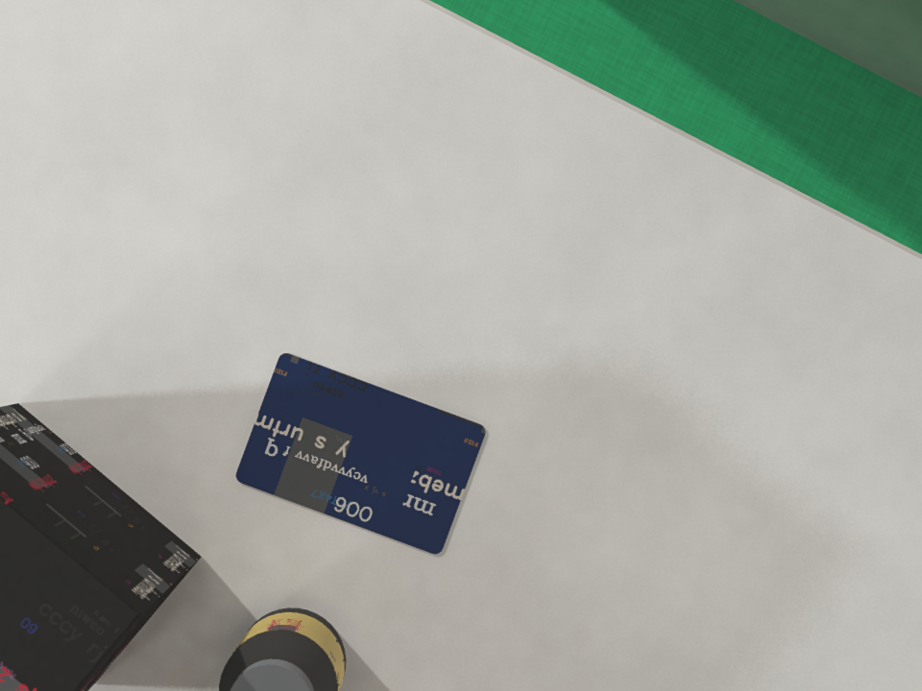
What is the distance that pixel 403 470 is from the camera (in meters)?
0.918

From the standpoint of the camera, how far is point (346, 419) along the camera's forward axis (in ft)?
3.011

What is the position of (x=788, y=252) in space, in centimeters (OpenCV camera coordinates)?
(12.8, -3.6, 91.8)

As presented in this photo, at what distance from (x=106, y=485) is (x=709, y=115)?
957mm

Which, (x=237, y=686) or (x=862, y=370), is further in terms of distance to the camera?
(x=862, y=370)

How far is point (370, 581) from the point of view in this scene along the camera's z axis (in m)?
0.919

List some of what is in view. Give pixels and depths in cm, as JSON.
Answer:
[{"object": "card", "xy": [360, 453], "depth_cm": 91.8}]

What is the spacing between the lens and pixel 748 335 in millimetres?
918

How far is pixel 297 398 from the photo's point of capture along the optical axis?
0.918 metres

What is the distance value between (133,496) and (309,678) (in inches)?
5.14

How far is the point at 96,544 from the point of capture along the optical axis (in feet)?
2.585

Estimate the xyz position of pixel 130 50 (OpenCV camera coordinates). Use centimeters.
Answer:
(-12.9, -11.5, 91.6)

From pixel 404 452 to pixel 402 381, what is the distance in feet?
0.091

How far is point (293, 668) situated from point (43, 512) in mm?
108

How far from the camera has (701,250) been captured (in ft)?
3.011

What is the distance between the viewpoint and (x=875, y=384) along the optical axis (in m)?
0.918

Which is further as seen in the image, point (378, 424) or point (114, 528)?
point (378, 424)
